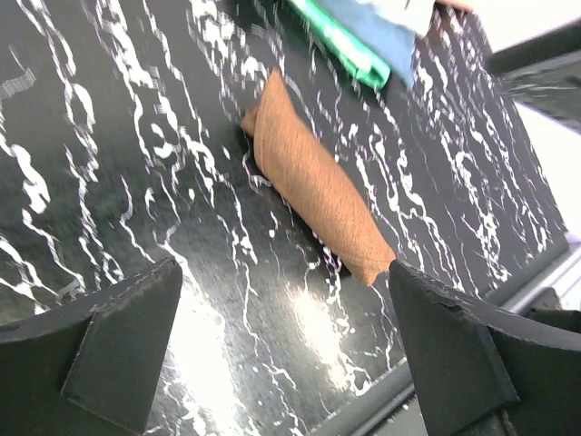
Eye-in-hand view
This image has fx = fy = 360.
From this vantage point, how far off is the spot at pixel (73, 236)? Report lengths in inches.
Around 11.1 inches.
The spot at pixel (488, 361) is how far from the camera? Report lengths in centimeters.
Close to 7.0 centimeters.
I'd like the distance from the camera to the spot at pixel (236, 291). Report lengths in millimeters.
About 338 millimeters from the camera.
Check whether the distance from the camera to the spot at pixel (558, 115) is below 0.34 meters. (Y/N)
Y
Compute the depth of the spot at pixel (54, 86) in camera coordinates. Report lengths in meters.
Its depth is about 0.300 meters.
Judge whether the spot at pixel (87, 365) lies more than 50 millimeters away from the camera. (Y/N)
Y
